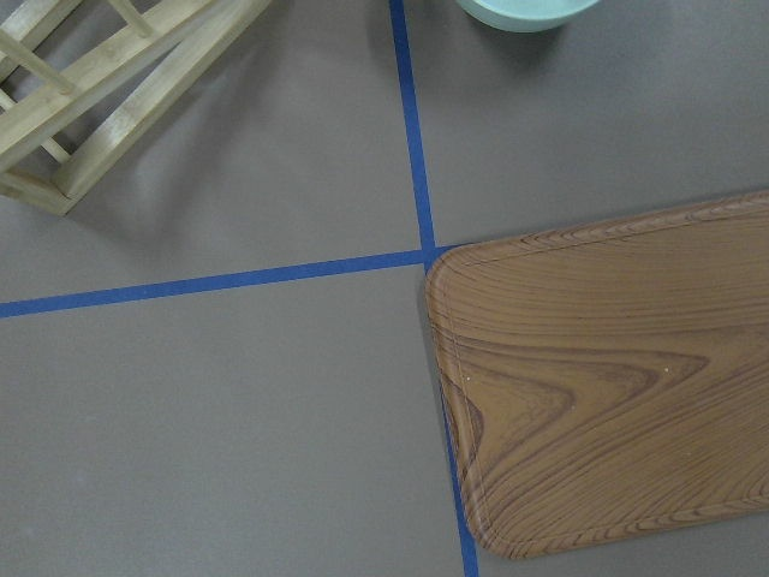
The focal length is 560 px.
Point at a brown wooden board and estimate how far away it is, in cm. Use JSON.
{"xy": [602, 349], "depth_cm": 38.4}
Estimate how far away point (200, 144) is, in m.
0.40
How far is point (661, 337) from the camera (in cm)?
38.5
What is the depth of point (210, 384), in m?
0.40
